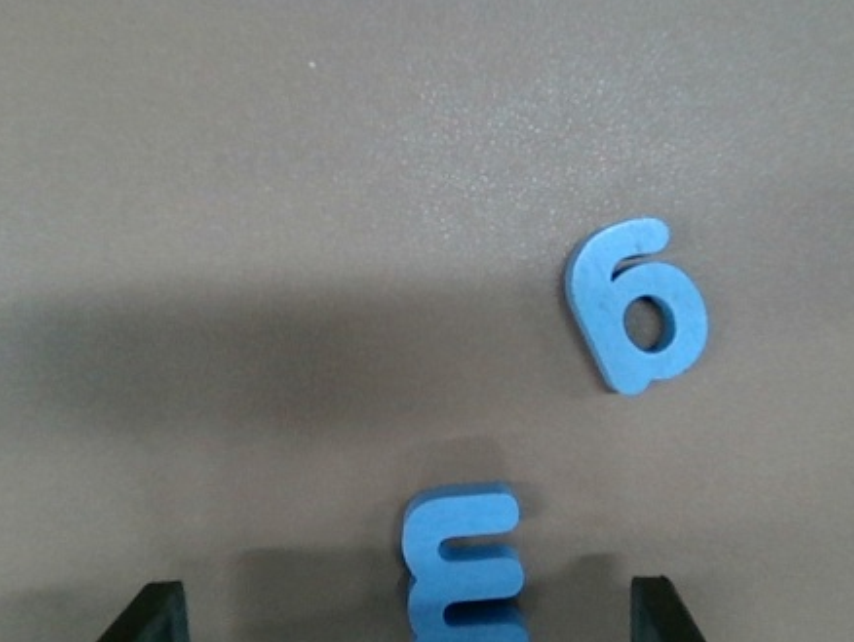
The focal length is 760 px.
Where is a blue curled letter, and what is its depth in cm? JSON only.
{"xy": [601, 291], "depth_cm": 14.9}
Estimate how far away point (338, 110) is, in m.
0.151
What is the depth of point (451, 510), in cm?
15.2
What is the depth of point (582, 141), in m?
0.154
